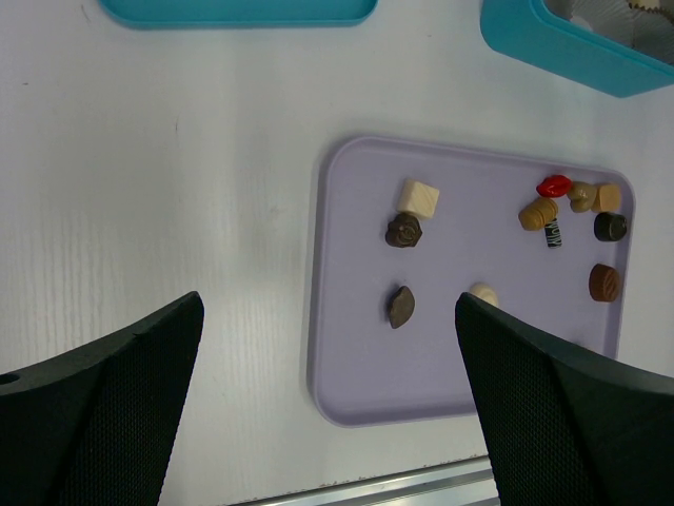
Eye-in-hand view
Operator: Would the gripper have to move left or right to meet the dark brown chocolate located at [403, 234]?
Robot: right
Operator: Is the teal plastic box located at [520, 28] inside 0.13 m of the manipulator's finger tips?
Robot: nope
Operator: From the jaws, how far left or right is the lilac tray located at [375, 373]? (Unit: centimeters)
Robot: 3.4 cm to the right
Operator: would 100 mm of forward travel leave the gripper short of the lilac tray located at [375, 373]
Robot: nope
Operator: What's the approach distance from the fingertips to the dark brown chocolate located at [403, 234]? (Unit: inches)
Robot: 5.0 in
